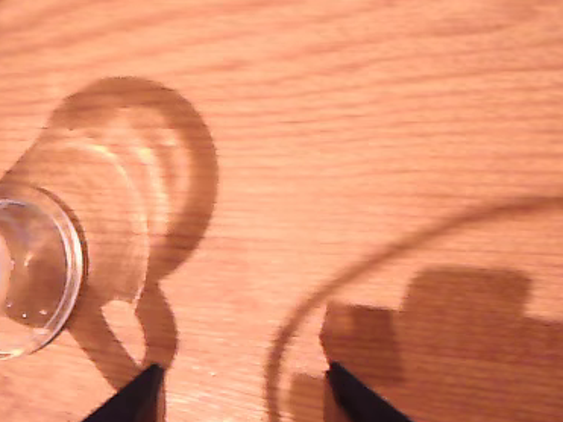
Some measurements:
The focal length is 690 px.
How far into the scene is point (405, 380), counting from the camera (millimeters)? It's roughly 182 mm from the lens.
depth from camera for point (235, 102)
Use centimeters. 20.7 cm from the camera.
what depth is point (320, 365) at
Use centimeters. Point (320, 365) sits about 18.8 cm away.
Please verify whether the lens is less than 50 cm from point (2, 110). yes
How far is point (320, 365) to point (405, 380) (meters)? Straight line: 0.023 m.
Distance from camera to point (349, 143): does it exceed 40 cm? no
